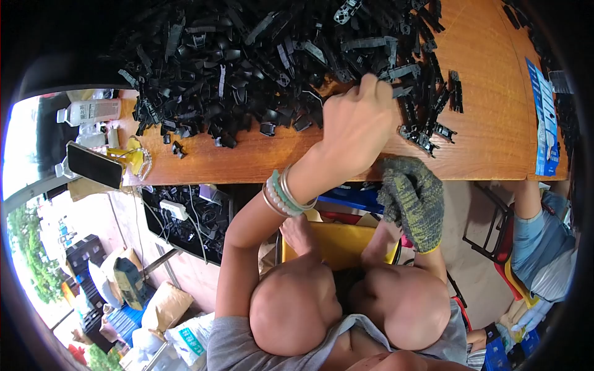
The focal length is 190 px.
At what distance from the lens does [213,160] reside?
290mm

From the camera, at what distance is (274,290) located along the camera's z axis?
0.19 m

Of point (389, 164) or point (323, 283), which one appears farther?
point (323, 283)

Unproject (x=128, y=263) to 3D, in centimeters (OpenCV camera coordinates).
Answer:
(-75.8, 36.4, 55.7)

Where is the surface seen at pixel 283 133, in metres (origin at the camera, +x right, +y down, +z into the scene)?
(-0.016, -0.071, 0.256)

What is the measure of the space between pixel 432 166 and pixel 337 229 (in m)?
0.32

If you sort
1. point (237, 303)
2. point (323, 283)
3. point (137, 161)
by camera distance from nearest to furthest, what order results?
point (237, 303) < point (323, 283) < point (137, 161)

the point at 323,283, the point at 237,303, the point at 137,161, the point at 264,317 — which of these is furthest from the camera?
the point at 137,161

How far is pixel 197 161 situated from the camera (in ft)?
0.98

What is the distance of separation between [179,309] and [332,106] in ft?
6.81

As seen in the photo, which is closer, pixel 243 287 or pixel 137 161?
pixel 243 287

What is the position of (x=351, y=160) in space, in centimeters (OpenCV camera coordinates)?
(5.7, -2.4, 18.2)

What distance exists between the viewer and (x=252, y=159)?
0.900 ft

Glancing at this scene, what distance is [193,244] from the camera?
80.0 centimetres

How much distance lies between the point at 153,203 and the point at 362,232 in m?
0.99

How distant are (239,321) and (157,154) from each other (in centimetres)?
34.0

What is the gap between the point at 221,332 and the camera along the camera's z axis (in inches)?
6.57

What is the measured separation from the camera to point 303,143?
25.5 centimetres

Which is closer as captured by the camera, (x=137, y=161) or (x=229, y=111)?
(x=229, y=111)

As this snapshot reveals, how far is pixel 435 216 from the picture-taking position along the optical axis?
0.17 meters

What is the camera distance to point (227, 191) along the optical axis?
0.62m

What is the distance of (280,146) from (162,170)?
0.26 meters

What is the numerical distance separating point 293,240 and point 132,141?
1.602 feet
